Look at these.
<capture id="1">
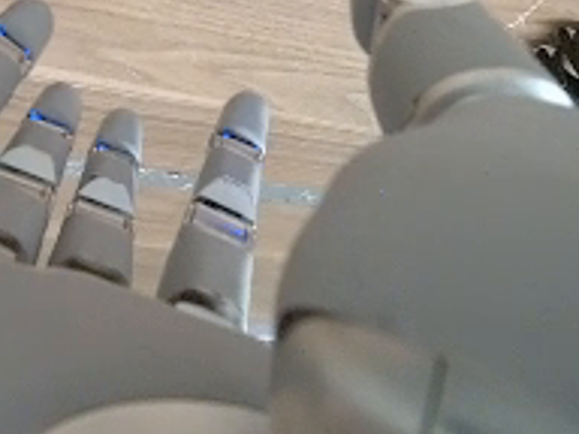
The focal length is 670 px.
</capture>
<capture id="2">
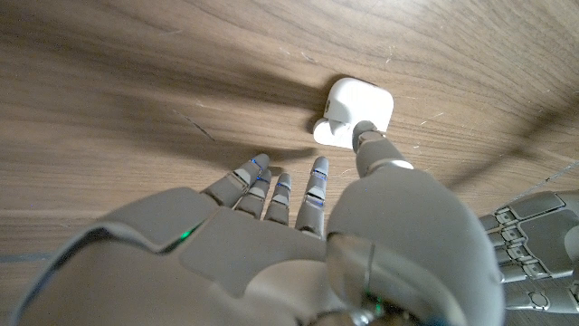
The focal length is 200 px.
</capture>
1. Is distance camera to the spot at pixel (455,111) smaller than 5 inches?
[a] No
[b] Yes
[a]
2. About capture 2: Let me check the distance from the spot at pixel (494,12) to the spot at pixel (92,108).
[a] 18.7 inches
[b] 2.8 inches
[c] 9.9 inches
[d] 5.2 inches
[c]
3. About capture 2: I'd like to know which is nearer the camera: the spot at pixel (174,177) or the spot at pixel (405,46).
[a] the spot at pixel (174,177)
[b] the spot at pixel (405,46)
[b]
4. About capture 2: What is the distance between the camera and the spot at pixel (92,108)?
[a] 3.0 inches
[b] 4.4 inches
[b]
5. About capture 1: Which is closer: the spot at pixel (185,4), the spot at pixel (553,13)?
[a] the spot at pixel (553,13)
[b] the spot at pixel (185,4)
[b]
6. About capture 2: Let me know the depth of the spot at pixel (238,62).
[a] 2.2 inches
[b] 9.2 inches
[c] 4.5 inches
[c]
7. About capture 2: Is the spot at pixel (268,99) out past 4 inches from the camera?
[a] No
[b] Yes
[b]
